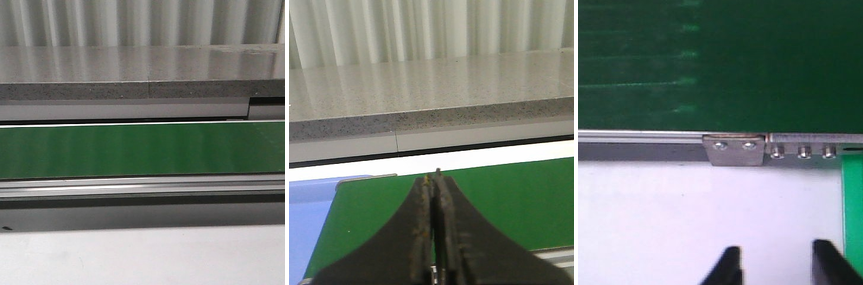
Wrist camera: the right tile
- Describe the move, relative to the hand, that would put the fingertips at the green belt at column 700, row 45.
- 4.4 centimeters left, 4.8 centimeters up, 14.0 centimeters forward
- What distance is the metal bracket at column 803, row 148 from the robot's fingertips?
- 12.1 centimeters
